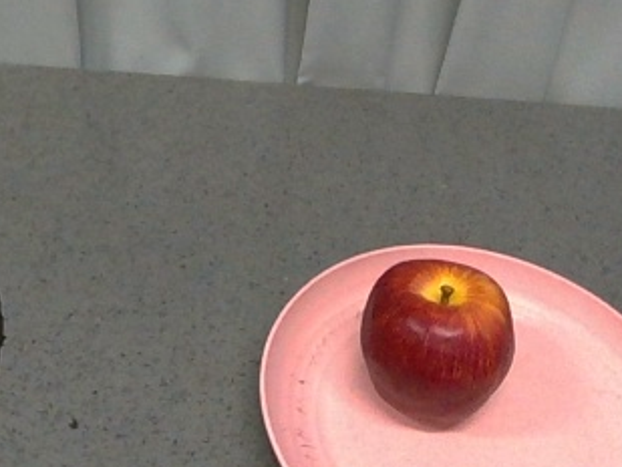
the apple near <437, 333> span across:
7.6 centimetres.
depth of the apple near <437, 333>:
39.1 centimetres.
